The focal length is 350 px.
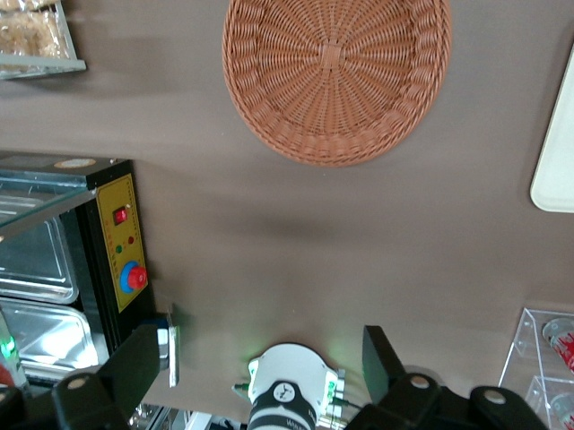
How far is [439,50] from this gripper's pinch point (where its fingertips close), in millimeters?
424

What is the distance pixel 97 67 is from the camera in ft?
1.847

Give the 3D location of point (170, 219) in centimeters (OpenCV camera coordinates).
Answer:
(-22.2, 0.0, 65.0)

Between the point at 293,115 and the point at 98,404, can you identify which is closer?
the point at 98,404

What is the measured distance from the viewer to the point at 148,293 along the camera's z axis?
71.1cm

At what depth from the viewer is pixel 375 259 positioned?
60.8 cm

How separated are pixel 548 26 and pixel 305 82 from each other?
315 millimetres

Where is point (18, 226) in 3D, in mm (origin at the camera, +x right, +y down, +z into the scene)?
(-322, 8, 410)

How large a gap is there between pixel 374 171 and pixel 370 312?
0.270 meters

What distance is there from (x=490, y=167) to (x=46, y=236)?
729mm

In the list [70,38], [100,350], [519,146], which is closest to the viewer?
[519,146]

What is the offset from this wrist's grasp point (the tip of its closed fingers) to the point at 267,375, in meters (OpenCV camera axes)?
(-0.029, 0.241, 0.487)

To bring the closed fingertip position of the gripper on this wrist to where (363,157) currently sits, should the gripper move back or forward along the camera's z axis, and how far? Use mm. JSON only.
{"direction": "forward", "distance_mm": 331}

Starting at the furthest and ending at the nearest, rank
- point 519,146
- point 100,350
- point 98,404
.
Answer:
point 100,350 → point 519,146 → point 98,404

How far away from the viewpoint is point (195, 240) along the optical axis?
2.158 ft

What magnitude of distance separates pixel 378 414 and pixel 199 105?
55.1cm

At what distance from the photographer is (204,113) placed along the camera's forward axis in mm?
560

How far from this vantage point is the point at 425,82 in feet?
1.491

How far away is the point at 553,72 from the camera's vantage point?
45.8cm

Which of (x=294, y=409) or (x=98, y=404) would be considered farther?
(x=294, y=409)

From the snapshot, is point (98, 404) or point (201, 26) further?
point (201, 26)

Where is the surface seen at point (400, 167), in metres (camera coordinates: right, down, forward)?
(0.172, -0.082, 0.539)

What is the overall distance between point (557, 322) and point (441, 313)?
0.181 m

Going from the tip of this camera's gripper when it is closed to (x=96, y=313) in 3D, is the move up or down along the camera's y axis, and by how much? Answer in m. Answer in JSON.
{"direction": "down", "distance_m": 0.111}

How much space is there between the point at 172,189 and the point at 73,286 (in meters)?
0.246

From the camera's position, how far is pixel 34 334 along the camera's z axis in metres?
0.706

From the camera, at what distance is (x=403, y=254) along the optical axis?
595mm
